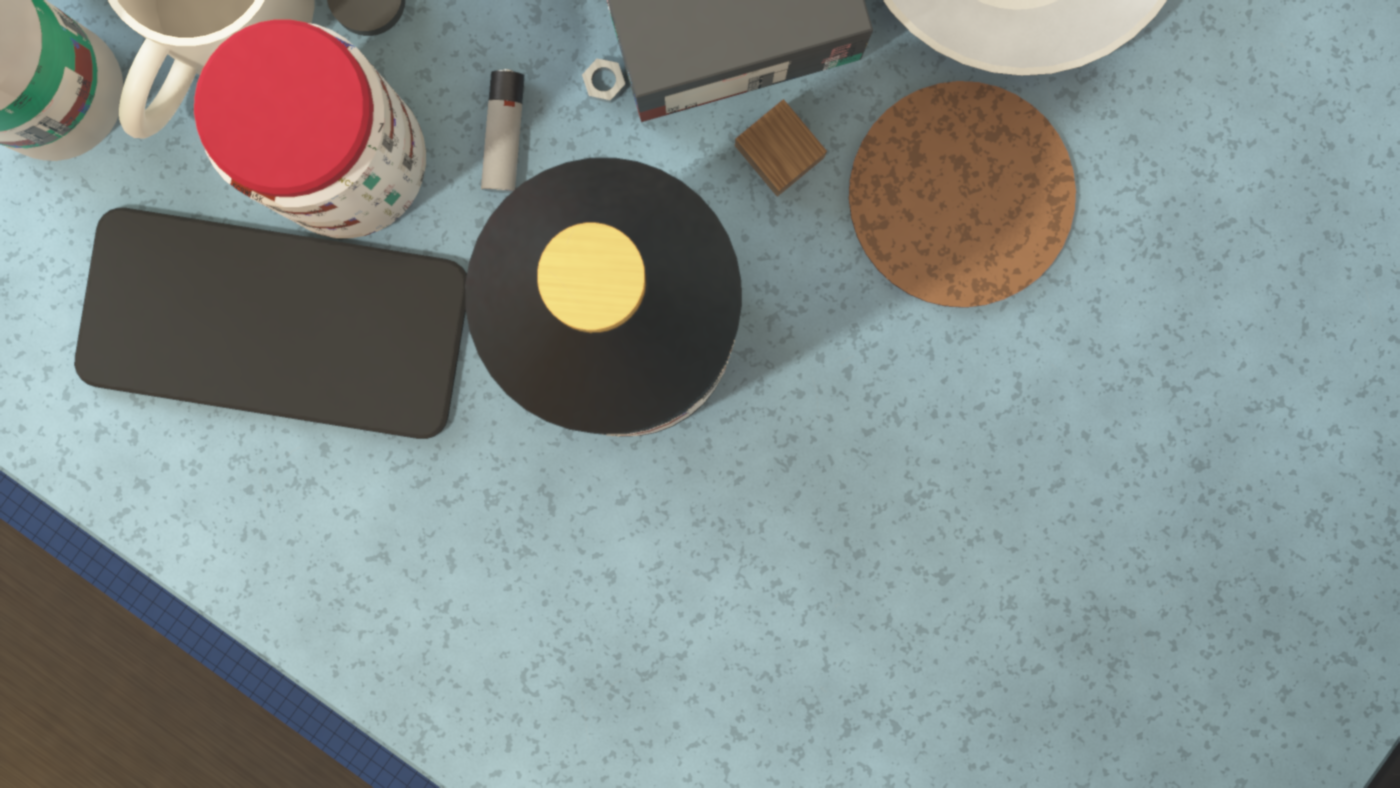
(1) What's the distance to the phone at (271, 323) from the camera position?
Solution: approximately 91.6 cm
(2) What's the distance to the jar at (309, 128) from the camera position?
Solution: approximately 77.9 cm
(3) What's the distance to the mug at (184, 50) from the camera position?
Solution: approximately 85.4 cm
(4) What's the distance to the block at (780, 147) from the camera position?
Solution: approximately 90.4 cm
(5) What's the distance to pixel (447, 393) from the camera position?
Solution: approximately 91.6 cm
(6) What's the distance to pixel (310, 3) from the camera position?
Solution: approximately 91.8 cm
